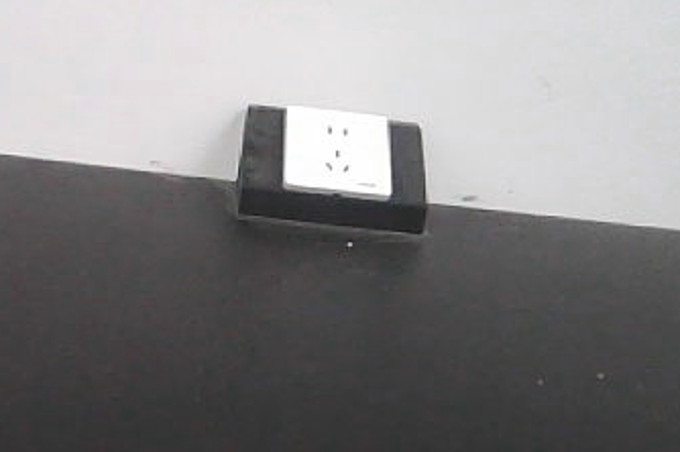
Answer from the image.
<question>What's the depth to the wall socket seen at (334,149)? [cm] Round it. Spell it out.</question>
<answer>Eighty centimetres</answer>
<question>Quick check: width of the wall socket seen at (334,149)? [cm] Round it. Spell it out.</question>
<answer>Eight centimetres</answer>
